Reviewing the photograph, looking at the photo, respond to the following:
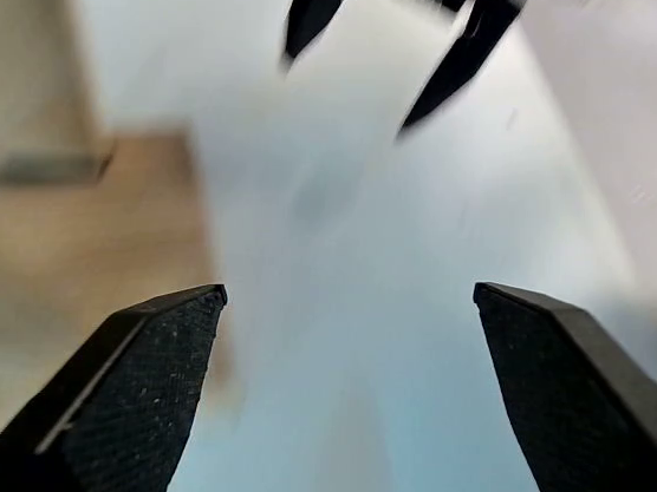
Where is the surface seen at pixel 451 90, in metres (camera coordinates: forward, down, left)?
(0.178, -0.076, -0.060)

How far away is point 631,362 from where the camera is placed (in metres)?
0.06

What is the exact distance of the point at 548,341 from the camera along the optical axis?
0.06 m

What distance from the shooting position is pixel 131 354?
0.06 metres

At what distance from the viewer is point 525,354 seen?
0.230 ft

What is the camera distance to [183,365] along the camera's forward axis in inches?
3.02

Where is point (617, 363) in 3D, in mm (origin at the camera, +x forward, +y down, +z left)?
(55, 19, -46)

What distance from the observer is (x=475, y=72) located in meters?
0.18

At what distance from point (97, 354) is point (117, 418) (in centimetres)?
1.1

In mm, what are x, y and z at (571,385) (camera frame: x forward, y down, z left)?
(56, 23, -40)

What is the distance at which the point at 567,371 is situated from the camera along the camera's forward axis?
5.8cm

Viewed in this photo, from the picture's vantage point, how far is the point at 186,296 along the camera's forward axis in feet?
0.28

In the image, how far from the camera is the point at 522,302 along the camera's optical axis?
0.245 feet
